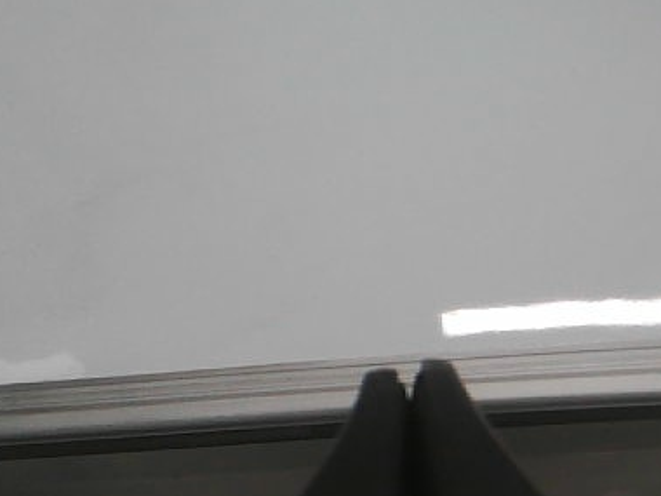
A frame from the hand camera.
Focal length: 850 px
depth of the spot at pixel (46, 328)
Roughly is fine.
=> 0.33 m
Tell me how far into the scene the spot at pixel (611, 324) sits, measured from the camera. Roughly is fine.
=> 0.29 m
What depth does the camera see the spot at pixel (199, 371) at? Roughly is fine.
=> 0.32 m
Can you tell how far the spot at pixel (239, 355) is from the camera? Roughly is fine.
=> 0.32 m
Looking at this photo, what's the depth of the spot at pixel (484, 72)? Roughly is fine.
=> 0.30 m
